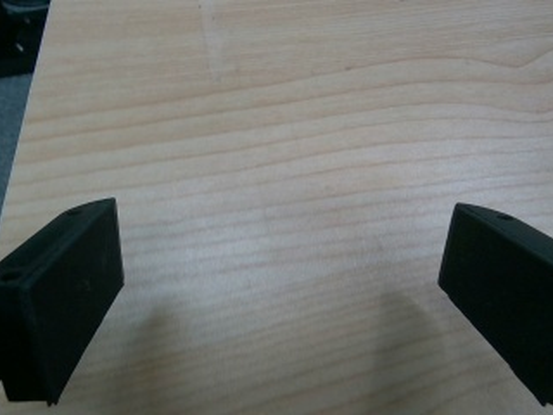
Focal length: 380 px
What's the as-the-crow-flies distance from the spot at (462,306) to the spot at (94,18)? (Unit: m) 0.199 meters
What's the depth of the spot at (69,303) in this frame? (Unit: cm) 7.0 centimeters
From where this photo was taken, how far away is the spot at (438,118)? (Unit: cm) 14.4 centimeters
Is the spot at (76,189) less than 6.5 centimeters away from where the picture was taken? no
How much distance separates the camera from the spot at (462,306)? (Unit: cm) 10.2 centimeters
